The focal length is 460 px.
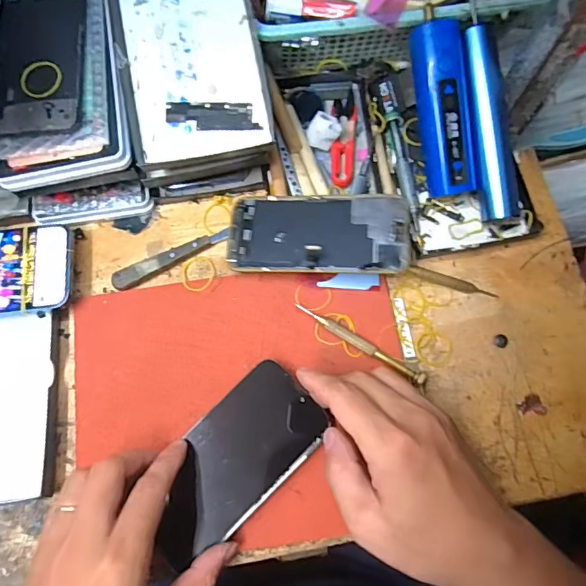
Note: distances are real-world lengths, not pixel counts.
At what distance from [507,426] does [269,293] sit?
0.686ft

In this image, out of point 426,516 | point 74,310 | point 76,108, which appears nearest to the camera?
point 426,516

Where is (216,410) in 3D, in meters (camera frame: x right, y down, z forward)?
(-0.056, 0.085, 0.333)

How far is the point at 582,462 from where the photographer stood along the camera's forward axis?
0.337m

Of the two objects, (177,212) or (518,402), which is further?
(177,212)

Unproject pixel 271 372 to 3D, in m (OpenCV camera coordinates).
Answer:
(-0.016, 0.059, 0.339)

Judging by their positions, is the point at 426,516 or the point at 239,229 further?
the point at 239,229

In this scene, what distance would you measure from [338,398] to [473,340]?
14.7 cm

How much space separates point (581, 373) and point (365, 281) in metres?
0.180

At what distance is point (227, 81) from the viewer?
353 mm

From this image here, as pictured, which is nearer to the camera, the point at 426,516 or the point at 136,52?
the point at 426,516

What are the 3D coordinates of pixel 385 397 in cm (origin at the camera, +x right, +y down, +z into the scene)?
(5.6, 6.4, 28.0)

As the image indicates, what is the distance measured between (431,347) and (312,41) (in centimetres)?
27.2

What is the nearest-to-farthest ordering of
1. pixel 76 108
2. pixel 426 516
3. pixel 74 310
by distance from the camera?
pixel 426 516
pixel 76 108
pixel 74 310

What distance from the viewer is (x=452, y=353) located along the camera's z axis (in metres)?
0.362

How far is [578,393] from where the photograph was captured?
35.2cm

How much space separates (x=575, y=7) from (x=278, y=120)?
0.221 m

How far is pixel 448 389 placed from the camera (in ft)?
1.168

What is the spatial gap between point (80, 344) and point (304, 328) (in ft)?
0.589

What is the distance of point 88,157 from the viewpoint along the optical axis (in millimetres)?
339

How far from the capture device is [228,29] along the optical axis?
358 millimetres

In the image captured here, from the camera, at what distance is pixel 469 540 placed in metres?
0.242

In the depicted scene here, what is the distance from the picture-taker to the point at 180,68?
35.5 centimetres
